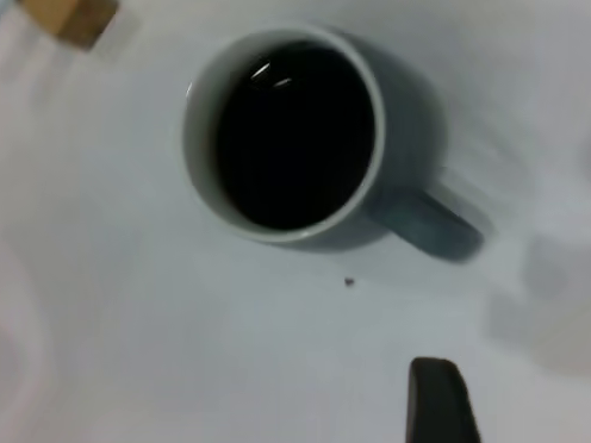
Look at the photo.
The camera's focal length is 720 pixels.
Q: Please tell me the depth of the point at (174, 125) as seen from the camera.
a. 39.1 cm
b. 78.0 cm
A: a. 39.1 cm
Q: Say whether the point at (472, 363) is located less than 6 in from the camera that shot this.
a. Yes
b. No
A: b. No
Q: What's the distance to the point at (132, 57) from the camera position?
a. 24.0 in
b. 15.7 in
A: b. 15.7 in
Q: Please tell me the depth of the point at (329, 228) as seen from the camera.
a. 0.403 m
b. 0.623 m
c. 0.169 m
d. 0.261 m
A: d. 0.261 m
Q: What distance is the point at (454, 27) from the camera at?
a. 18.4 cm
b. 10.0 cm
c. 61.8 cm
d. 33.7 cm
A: d. 33.7 cm
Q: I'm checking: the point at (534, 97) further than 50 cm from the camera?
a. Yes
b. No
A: b. No
